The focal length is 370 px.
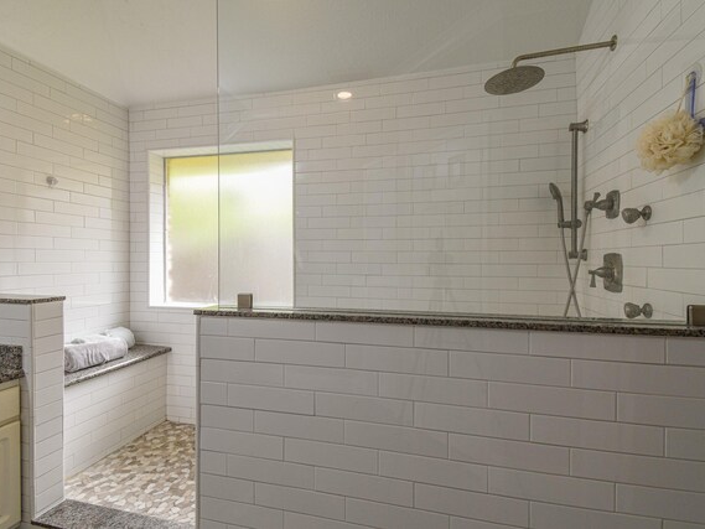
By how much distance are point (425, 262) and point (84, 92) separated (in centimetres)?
260

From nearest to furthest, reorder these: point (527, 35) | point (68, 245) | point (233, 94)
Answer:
point (527, 35) < point (233, 94) < point (68, 245)

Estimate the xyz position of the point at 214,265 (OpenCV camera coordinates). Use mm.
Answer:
(-1060, 10, 2819)

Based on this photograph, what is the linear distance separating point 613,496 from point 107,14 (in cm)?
276

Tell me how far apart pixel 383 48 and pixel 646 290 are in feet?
5.17

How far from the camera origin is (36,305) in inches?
61.0

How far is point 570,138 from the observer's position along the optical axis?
5.26ft

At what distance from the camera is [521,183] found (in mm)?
1650

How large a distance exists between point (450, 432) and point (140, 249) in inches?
106

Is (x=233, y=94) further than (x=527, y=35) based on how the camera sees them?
Yes

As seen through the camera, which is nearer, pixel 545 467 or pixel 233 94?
pixel 545 467

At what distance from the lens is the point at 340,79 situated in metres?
2.02

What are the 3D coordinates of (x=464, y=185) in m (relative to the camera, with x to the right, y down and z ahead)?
(0.50, -0.36, 1.67)

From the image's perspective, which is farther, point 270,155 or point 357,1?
point 270,155

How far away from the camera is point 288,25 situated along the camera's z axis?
70.7 inches

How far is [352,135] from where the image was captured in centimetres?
201

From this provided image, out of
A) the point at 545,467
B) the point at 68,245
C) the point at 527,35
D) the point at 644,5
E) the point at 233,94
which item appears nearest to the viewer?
the point at 545,467

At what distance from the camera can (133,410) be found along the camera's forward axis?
2.49m

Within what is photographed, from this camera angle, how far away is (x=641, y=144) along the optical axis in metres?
1.08

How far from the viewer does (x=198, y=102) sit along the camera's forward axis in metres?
2.70

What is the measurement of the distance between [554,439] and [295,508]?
0.79 metres

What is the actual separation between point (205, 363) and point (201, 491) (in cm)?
43

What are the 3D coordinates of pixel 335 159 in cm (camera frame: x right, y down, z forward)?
(-10, -59, 206)
